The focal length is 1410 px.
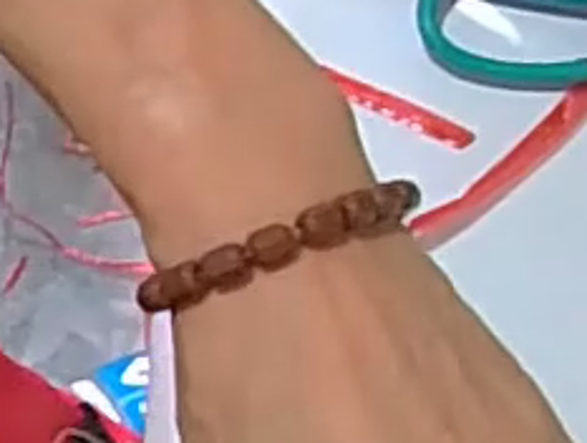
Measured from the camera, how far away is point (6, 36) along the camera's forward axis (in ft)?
0.918

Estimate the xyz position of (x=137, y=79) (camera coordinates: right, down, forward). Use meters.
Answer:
(-0.030, -0.028, 0.271)

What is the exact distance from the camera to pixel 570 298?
1.387ft

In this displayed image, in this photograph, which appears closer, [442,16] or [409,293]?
[409,293]

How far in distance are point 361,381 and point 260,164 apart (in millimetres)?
46

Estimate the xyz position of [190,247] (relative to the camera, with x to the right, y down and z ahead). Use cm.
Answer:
(-2.0, 0.5, 27.7)

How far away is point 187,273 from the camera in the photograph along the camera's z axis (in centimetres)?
27.0

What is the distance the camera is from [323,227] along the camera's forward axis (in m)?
0.271

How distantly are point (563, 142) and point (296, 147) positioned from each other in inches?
6.17

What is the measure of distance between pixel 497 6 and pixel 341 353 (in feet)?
0.620

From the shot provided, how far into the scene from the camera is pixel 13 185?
1.361 meters

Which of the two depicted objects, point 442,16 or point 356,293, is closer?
point 356,293

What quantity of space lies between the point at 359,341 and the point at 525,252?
161 mm

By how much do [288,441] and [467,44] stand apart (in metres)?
0.194

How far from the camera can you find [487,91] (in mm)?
421

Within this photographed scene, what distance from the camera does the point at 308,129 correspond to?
0.281 metres

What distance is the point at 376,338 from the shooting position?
271mm

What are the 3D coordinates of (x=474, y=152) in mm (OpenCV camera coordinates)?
(53, -20, 413)

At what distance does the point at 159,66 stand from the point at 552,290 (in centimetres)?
19.0

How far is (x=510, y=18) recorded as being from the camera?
16.69 inches
